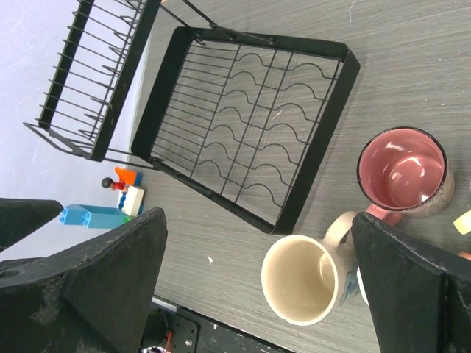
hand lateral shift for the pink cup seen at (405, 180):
18.9 centimeters to the right
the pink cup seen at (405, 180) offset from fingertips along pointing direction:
18.5 centimeters
